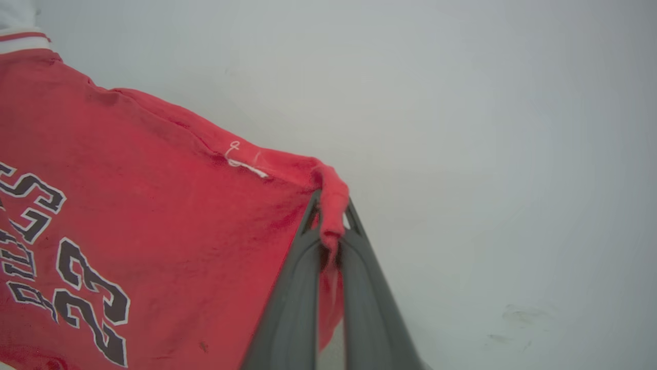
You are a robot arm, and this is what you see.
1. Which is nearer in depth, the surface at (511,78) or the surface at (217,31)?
The surface at (511,78).
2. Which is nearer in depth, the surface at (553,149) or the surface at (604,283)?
The surface at (553,149).
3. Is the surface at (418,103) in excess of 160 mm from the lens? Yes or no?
Yes.
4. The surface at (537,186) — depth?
379 mm.
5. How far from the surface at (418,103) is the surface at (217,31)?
370 mm.
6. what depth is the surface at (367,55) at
378 mm.
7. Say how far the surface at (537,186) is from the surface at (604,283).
235 mm.
